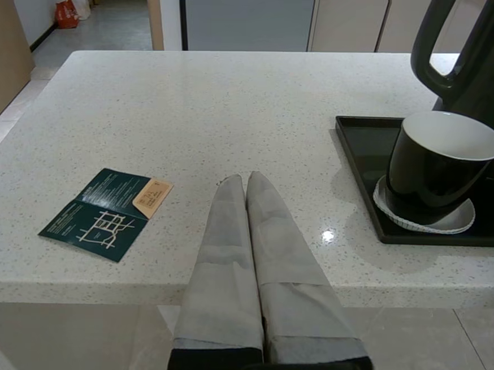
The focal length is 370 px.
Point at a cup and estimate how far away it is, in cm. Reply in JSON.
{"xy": [432, 191], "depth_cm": 35.3}
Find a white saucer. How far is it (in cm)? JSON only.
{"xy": [457, 221], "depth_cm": 38.2}
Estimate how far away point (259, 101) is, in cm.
61.7
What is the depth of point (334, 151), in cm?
50.9
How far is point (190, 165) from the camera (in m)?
0.483
